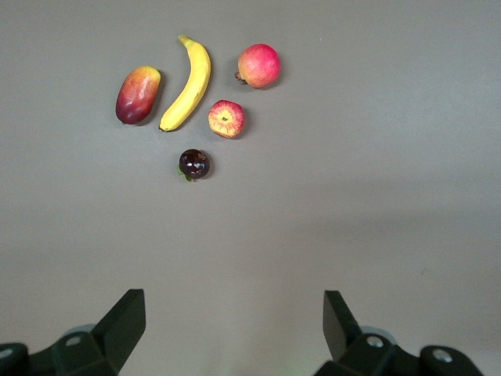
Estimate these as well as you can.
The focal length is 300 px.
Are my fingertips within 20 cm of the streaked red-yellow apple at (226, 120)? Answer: No
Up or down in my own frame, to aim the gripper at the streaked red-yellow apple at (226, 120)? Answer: Up
